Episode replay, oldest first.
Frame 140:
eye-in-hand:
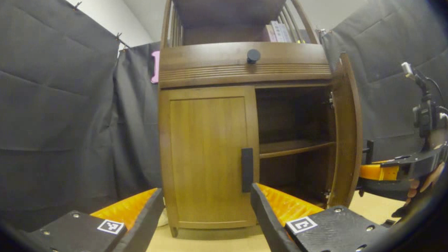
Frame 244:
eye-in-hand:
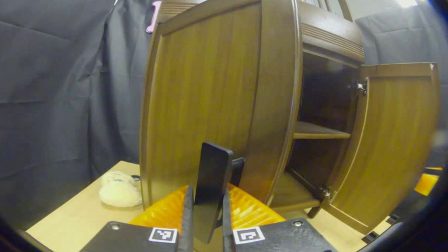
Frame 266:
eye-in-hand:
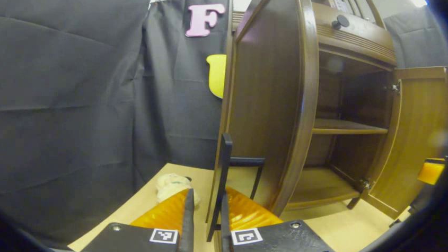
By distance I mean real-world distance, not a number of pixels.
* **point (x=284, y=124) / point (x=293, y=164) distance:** 3 cm
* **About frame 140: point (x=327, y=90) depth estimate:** 55 cm
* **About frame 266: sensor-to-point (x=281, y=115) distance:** 10 cm
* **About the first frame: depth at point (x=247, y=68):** 53 cm
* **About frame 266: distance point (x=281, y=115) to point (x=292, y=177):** 4 cm
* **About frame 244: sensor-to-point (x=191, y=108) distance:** 17 cm
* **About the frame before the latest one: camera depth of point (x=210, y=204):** 11 cm
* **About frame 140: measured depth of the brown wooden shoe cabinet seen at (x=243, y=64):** 53 cm
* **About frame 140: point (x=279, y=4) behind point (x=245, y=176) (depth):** 14 cm
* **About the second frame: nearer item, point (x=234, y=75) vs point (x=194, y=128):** Point (x=234, y=75)
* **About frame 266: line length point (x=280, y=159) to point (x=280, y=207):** 4 cm
